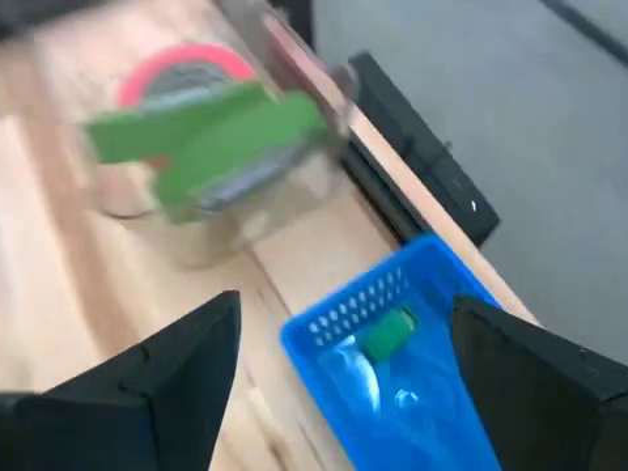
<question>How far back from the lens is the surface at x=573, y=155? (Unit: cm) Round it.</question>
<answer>132 centimeters.</answer>
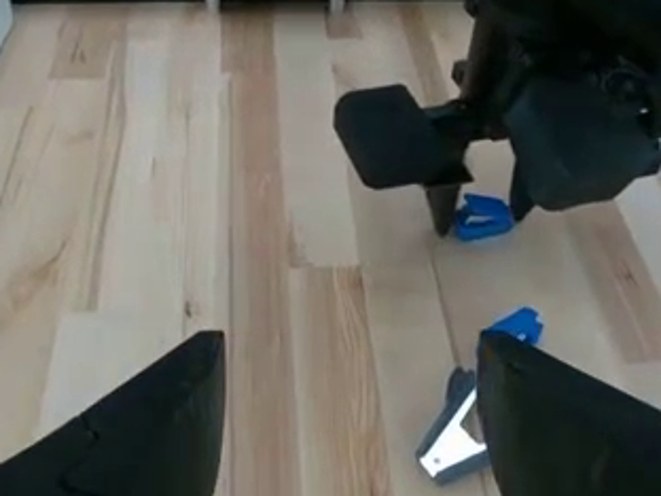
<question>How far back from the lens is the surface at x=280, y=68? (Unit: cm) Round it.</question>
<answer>54 centimeters.</answer>
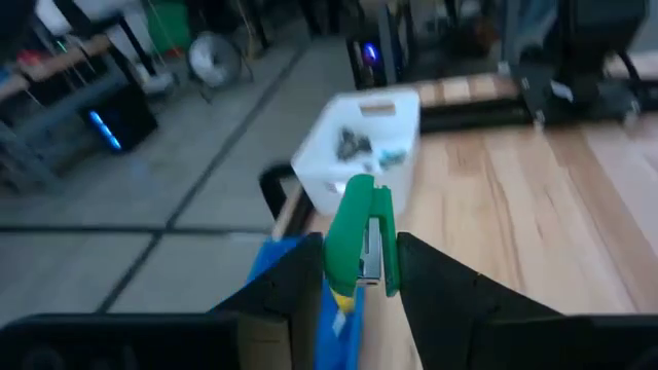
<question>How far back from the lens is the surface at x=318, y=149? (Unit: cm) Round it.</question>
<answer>48 centimeters.</answer>
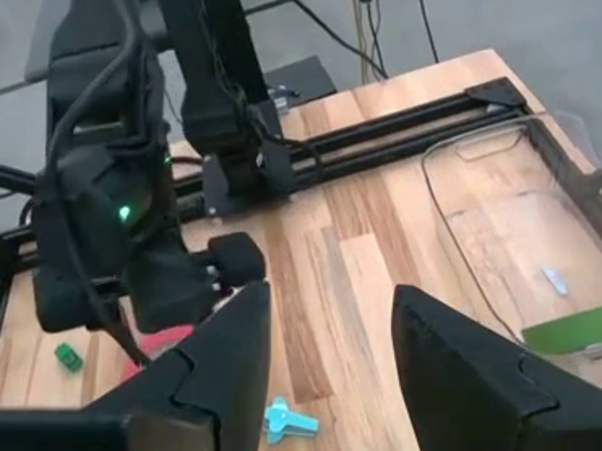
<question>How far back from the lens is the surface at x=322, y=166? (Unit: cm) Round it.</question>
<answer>71 centimeters.</answer>
